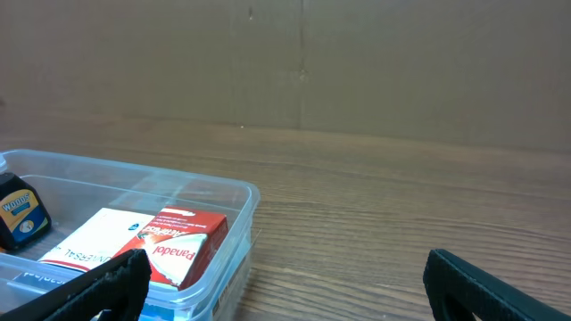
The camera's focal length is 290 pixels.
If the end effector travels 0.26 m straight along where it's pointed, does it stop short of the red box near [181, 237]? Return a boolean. false
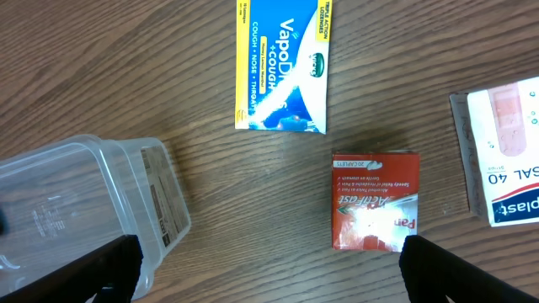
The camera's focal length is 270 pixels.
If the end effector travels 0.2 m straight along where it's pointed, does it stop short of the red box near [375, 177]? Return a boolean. false
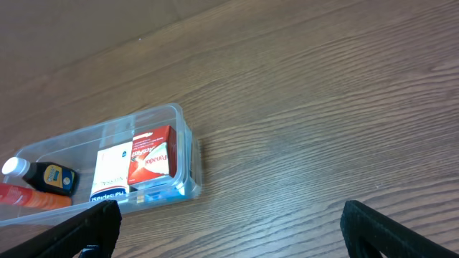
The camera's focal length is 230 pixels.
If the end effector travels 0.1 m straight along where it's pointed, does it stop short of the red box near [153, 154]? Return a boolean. true
